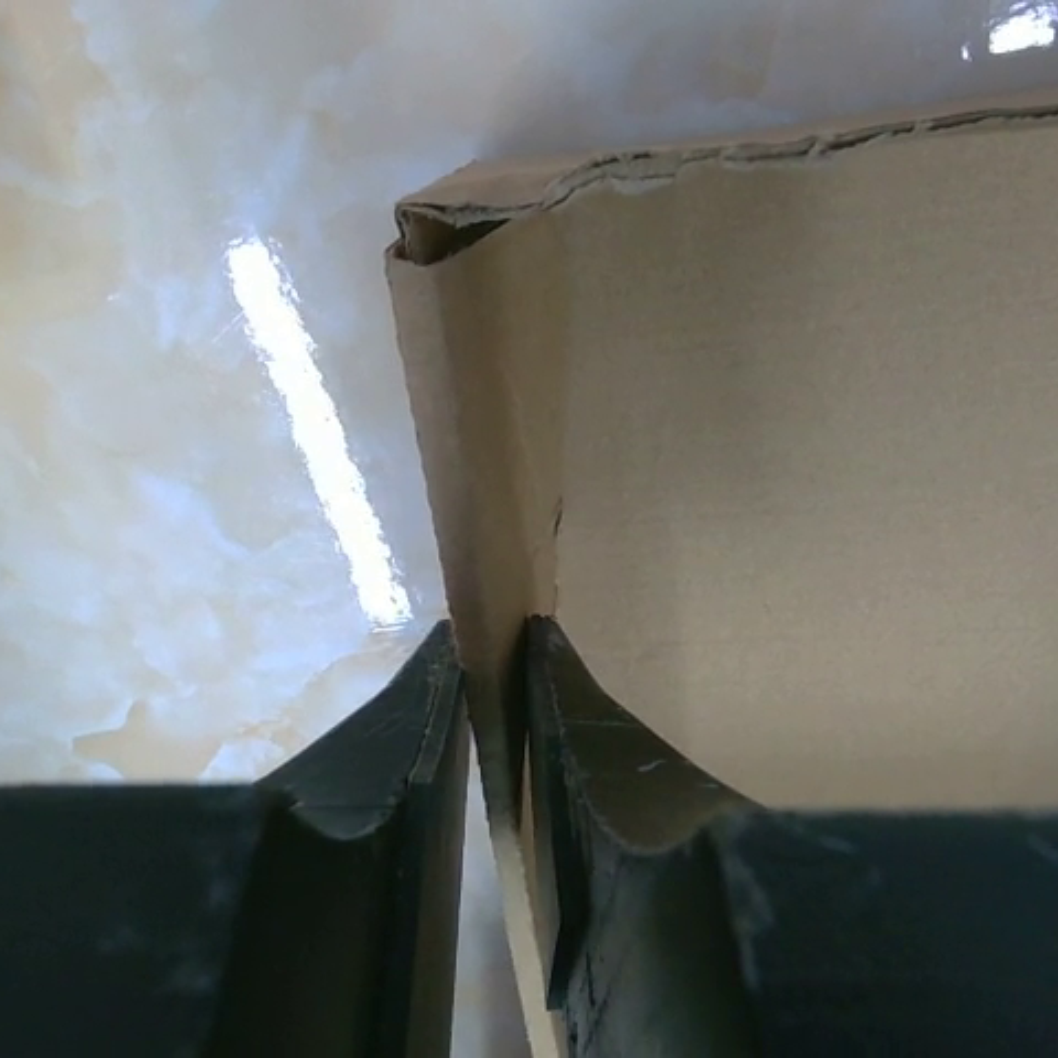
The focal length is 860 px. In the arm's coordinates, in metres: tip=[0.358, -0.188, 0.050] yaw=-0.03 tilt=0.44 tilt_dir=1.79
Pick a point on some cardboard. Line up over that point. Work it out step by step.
Cardboard: pixel (812, 417)
Spot straight below the gripper: (497, 641)
Offset right in the picture: about 0.054 m
Offset up in the picture: about 0.032 m
Picture right, in the arm's axes = (cos(yaw), sin(yaw)) = (cos(-0.03), sin(-0.03)) = (1.000, -0.030)
Picture up, in the arm's axes = (-sin(yaw), cos(yaw)) = (0.030, 1.000)
Move = offset right * picture right + offset up * picture up = 0.054 * (1.000, -0.030) + 0.032 * (0.030, 1.000) = (0.055, 0.030) m
New position = tip + move = (0.358, -0.188) + (0.055, 0.030) = (0.413, -0.158) m
Length of the move = sqrt(0.055^2 + 0.030^2) = 0.063 m
Already lined up (within 0.02 m)? 0.063 >= 0.02, so no
